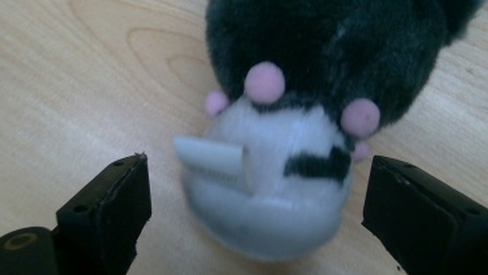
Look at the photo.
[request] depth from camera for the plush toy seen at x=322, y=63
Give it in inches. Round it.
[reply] It's about 3 inches away.
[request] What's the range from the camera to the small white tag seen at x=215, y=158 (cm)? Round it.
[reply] The small white tag seen at x=215, y=158 sits about 7 centimetres away.
